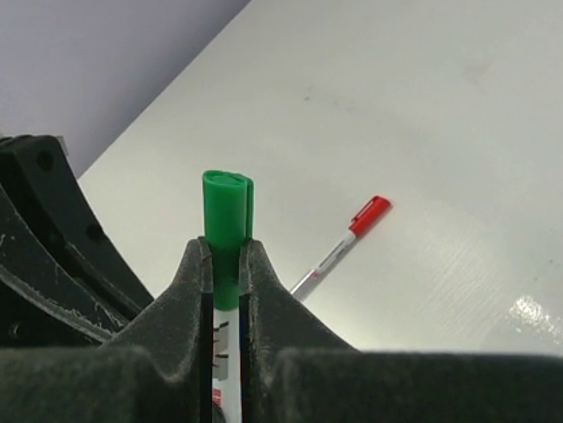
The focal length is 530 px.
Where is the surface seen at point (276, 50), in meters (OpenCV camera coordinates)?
(-0.008, -0.203, 0.665)

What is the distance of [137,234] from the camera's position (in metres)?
0.60

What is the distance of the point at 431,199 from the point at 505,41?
18.1 centimetres

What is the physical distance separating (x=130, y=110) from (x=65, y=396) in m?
0.78

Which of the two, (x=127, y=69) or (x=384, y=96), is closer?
(x=384, y=96)

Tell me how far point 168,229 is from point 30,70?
28.9 cm

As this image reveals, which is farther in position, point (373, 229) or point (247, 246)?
point (373, 229)

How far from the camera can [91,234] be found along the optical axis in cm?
19.4

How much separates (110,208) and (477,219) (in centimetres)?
43.0

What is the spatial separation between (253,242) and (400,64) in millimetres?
465

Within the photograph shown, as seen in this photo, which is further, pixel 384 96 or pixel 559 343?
pixel 384 96

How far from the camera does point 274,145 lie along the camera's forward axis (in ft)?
1.90

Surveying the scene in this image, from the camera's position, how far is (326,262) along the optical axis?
0.46m

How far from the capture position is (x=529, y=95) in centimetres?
47.2

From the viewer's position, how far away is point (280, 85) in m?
0.62

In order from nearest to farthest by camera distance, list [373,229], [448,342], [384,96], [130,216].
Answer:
[448,342] → [373,229] → [384,96] → [130,216]

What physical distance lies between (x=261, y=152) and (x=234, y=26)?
256mm

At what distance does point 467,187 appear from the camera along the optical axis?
0.45 m

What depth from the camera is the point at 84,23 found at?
26.11 inches

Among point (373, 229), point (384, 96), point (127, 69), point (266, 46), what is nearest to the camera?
point (373, 229)

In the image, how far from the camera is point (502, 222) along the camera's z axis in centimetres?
42.2

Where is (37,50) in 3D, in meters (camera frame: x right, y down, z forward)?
(-0.312, -0.205, 0.643)

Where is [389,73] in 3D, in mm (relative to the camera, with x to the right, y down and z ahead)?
(111, -143, 558)
